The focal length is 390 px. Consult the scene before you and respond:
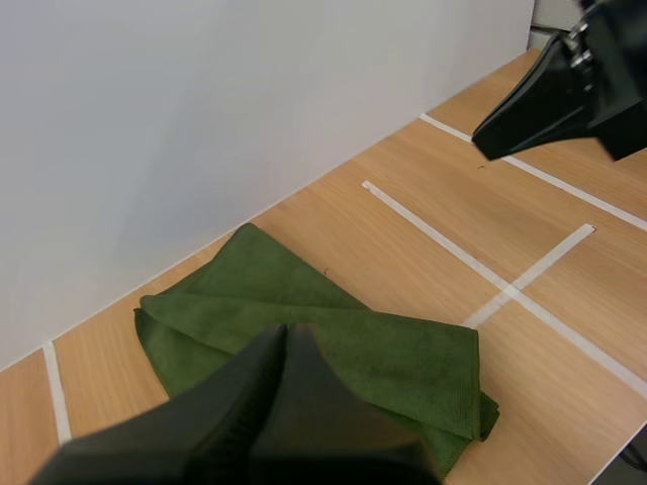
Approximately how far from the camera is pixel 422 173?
0.542 meters

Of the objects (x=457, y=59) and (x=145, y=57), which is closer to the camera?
(x=145, y=57)

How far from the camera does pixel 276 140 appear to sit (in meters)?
0.500

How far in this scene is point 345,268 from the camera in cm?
46.3

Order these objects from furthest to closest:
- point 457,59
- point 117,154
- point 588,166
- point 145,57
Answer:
point 457,59, point 588,166, point 117,154, point 145,57

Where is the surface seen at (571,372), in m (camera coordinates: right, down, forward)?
(0.210, 0.116, 0.339)

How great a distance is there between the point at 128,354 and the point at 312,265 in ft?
0.763

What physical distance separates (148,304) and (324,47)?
356mm

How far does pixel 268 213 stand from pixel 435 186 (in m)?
0.229

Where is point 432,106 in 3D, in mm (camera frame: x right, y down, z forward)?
(164, -215, 632)

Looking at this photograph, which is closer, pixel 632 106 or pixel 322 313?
pixel 632 106

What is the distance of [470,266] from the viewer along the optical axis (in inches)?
16.89

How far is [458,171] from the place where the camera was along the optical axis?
0.529 meters

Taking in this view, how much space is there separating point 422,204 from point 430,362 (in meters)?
0.225

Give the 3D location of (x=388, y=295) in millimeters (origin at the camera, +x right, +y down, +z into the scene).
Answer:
(63, 60, 427)

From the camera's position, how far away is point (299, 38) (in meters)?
0.439

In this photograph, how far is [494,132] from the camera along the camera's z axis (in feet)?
0.803

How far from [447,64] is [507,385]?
0.474 meters

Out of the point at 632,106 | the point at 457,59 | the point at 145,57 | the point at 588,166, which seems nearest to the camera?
the point at 632,106

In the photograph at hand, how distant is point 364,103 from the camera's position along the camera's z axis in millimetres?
549

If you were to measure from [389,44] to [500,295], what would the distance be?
350 mm

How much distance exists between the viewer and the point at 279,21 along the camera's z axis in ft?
1.361

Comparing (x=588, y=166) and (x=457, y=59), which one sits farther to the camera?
(x=457, y=59)
